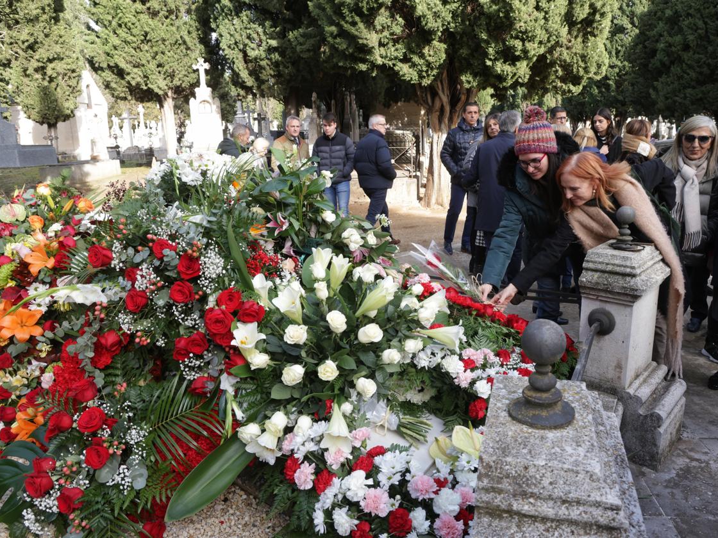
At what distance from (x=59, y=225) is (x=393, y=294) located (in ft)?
7.12

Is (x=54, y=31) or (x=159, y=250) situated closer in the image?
(x=159, y=250)

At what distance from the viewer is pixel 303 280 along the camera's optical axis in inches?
108

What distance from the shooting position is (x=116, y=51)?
24.4 metres

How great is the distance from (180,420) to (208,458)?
252 mm

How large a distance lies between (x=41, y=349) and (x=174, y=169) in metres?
1.23

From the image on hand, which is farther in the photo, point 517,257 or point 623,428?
point 517,257

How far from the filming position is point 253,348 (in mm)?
2396

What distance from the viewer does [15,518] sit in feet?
7.96

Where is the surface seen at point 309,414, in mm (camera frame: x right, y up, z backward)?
(-210, -615, -2439)

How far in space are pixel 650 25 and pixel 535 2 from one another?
55.4ft

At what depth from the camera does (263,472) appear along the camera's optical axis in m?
2.52

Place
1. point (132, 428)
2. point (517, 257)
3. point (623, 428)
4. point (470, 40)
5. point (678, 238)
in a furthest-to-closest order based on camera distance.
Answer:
point (470, 40), point (517, 257), point (678, 238), point (623, 428), point (132, 428)

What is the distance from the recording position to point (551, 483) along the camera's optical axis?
127cm

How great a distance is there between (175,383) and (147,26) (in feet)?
84.3

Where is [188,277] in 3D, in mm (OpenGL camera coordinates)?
(-764, -39, -2586)

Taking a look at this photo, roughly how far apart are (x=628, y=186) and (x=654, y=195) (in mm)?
1116

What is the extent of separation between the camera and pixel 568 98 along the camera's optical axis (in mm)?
32344

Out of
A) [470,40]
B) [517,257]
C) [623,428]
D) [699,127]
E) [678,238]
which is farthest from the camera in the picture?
[470,40]

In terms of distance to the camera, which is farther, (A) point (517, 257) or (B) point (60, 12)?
(B) point (60, 12)

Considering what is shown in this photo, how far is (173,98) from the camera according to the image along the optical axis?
89.7 ft

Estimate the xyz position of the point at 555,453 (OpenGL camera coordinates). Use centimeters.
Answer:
(45, -42, -132)

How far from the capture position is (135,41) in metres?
24.5
